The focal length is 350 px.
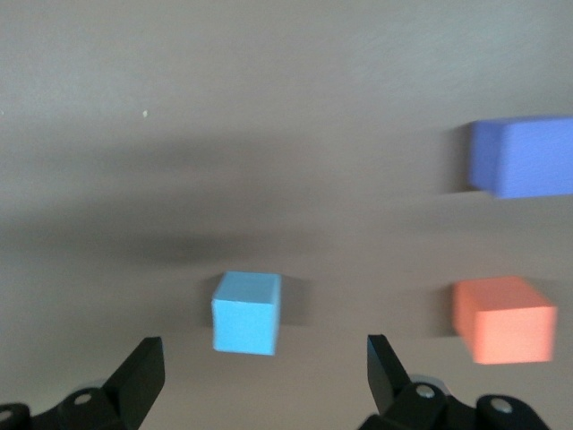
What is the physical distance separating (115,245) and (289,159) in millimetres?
218

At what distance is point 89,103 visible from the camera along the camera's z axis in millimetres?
339

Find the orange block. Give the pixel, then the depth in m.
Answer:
(500, 319), 0.319 m

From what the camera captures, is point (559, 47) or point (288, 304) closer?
point (559, 47)

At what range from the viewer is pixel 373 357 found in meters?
0.137

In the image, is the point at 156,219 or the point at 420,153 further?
the point at 156,219

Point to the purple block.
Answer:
(524, 158)

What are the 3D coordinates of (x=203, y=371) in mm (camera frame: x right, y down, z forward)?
(-107, 195, 433)

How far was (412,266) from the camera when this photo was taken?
0.368 meters

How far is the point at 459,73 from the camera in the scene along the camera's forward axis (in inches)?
12.10

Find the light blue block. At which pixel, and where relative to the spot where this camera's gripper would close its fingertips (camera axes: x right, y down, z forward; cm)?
[246, 313], offset (-2.8, 3.0, 15.6)

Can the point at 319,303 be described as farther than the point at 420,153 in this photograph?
Yes

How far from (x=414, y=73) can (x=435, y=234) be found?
0.158 m

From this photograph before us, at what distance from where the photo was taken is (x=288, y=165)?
0.345 m

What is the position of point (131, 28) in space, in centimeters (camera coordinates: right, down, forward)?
(-14.5, -17.4, 31.6)

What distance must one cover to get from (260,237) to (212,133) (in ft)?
0.388

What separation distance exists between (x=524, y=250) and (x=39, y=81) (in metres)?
0.513

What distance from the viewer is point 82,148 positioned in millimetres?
352

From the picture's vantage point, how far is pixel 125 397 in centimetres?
11.5

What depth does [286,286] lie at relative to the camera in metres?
0.388
